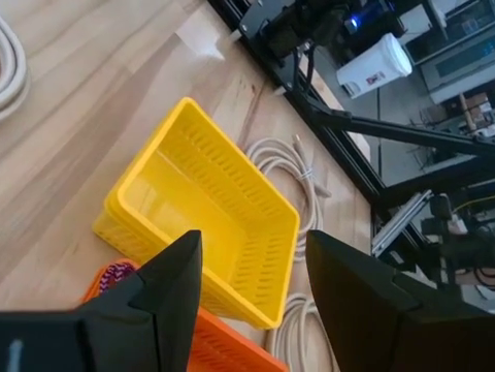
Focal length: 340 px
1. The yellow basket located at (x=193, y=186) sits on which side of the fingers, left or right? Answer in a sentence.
In the photo, the yellow basket located at (x=193, y=186) is found to the left of the gripper.
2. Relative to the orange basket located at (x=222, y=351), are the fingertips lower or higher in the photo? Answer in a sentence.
In the photo, the fingertips appear higher than the orange basket located at (x=222, y=351).
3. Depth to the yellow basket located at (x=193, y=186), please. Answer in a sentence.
Along the camera's viewing axis, the yellow basket located at (x=193, y=186) is 31.3 cm out.
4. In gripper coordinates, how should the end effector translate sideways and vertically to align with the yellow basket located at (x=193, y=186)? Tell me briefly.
It's 4.2 cm left and 4.9 cm down.
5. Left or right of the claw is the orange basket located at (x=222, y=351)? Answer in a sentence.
Relative to my fingers, the orange basket located at (x=222, y=351) is on my left.
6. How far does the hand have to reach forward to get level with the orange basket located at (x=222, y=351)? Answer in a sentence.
Along the gripper's pointing direction, the orange basket located at (x=222, y=351) lies ahead of the fingertips by 8.0 cm.
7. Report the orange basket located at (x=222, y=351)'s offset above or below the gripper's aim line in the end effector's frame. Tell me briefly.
It's 12.7 cm down in the gripper's frame.
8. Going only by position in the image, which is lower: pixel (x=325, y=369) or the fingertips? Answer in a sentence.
In the image, pixel (x=325, y=369) appears lower than the fingertips.
